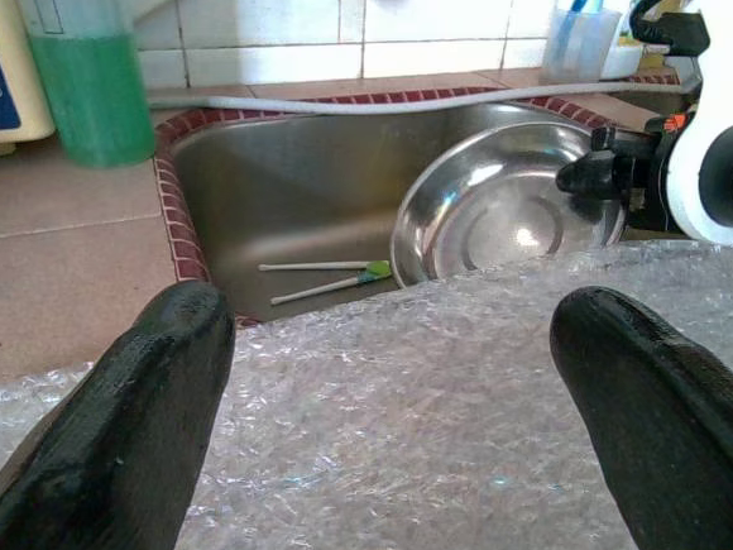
**Tell me how far into the scene point 437,235 sits, measured from the camera.
[A] 168 mm [B] 354 mm**
B

**What is the depth value of point 583,545?
[A] 131 mm [B] 62 mm**
A

**distance camera point 459,544
[A] 271 mm [B] 129 mm**
B

**What depth would a depth sensor at the camera report for point 324,85?
[A] 129 mm [B] 1130 mm [C] 548 mm [D] 265 mm**
C

**So how far away from us is point 41,20 in this picture?
[A] 290 mm [B] 199 mm**
A

